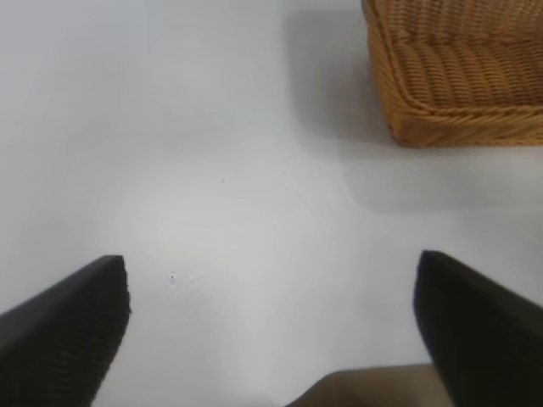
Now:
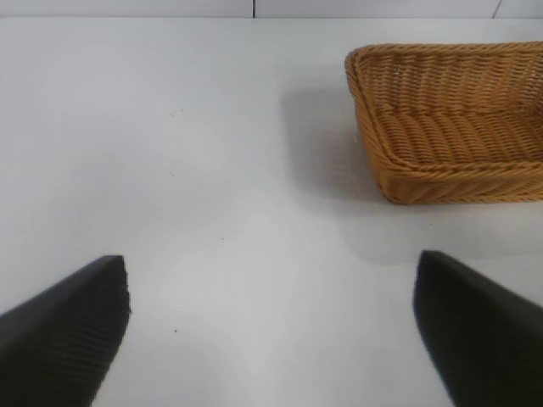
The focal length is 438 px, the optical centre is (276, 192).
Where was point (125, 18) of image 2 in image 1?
out of view
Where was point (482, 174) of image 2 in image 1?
[506, 119]
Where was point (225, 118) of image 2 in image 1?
[221, 44]
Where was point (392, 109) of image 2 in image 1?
[408, 37]
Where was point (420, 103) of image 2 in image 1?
[440, 30]
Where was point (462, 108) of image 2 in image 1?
[486, 36]
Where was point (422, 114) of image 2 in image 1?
[440, 43]
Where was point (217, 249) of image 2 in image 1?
[214, 194]
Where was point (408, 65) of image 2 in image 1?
out of view
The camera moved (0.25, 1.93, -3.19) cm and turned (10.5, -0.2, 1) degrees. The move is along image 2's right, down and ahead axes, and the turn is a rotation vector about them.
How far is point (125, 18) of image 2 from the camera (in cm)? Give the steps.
In image 1: out of view, so can't triangulate
Depth ≈ 64.9 cm
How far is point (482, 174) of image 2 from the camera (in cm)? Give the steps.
In image 1: (506, 119)
Lens distortion: small
Without the rotation = (506, 119) rotated by (-10.5, 0.2, -1) degrees = (504, 196)
Disparity in x = 504 − 482 = 22 px
Pixels from centre = 504 − 276 = 228 px
Depth = (focal length × move right − pixels from centre × move ahead) / disparity = (438 × 0.25 − 228 × (-3.19)) / 22 = (109.5 − (-727.32)) / 22 = 836.82 / 22 = 38.0 cm
